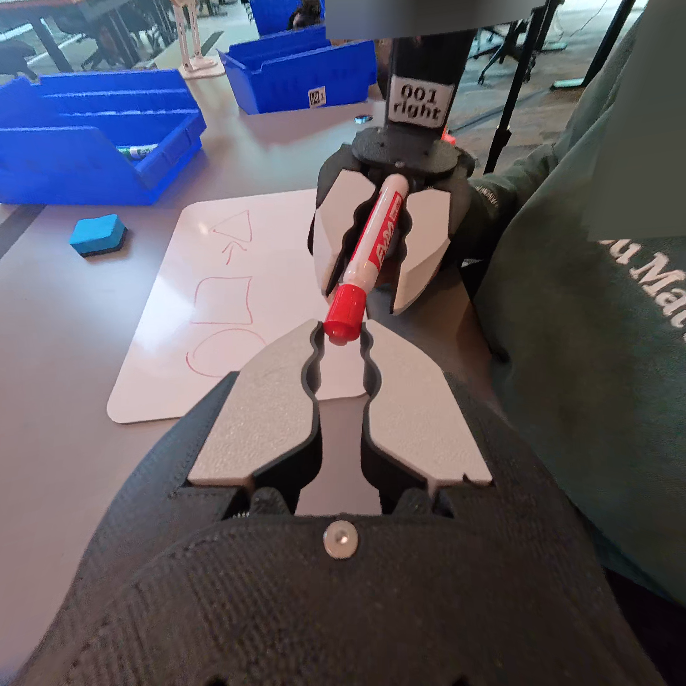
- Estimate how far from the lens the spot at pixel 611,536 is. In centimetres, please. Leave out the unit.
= 15.7
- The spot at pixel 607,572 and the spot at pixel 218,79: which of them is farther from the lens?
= spot at pixel 218,79
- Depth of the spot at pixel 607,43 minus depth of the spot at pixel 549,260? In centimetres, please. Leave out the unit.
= 193.7
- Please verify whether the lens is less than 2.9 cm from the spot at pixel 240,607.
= No
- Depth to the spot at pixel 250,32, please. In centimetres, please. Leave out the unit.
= 116.1
